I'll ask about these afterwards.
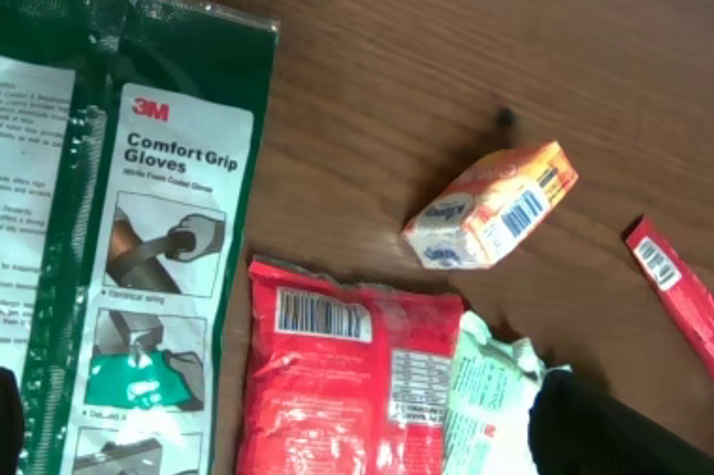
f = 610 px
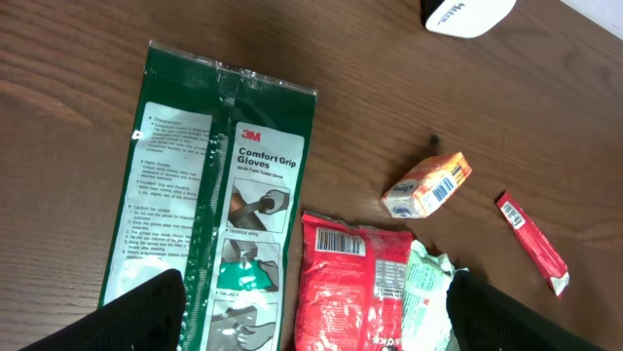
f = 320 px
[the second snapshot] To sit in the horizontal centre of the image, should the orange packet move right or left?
left
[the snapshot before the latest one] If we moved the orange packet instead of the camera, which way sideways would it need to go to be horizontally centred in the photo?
left
